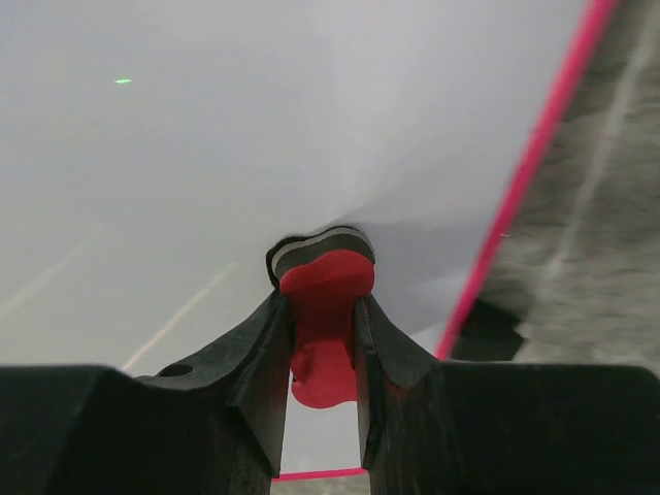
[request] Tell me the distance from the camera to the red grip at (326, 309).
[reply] 13.2 centimetres or so.
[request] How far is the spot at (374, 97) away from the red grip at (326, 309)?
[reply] Straight line: 6.6 centimetres.
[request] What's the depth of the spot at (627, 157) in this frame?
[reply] Around 14.1 centimetres.
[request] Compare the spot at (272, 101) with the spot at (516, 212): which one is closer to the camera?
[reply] That would be the spot at (272, 101).
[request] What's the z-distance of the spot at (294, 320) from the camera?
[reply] About 13.2 centimetres from the camera.
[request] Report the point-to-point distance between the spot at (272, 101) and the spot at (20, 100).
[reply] About 6.1 centimetres apart.
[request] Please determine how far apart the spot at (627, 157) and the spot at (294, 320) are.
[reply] About 12.9 centimetres, straight-line.
